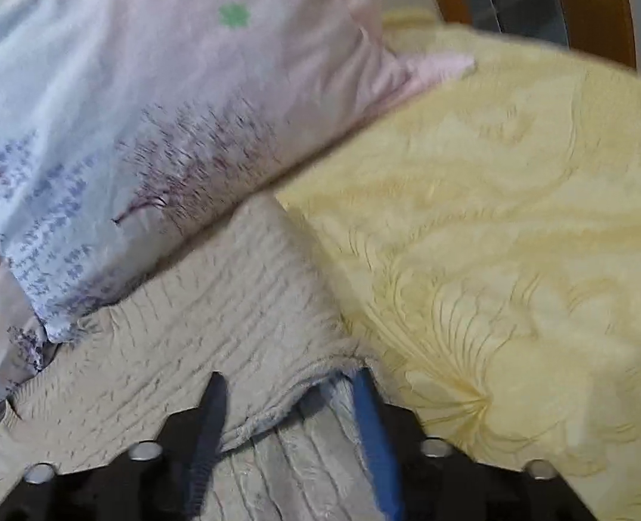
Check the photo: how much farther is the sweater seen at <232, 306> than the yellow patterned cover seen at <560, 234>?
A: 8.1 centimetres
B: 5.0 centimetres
B
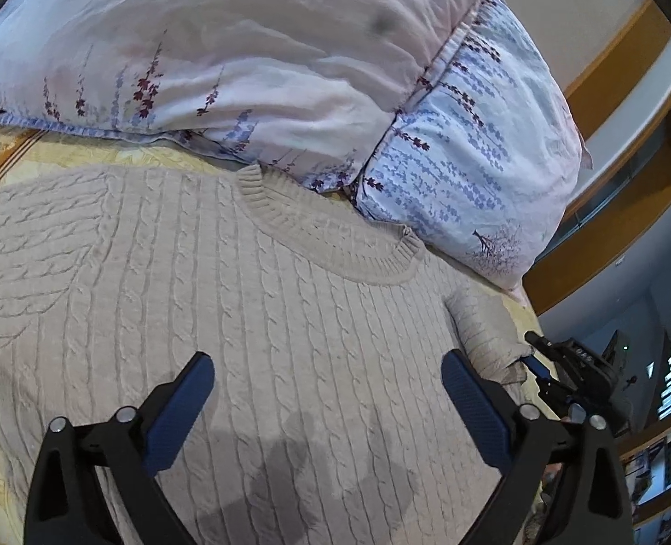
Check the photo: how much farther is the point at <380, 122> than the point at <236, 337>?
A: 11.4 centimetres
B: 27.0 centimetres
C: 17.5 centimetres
A
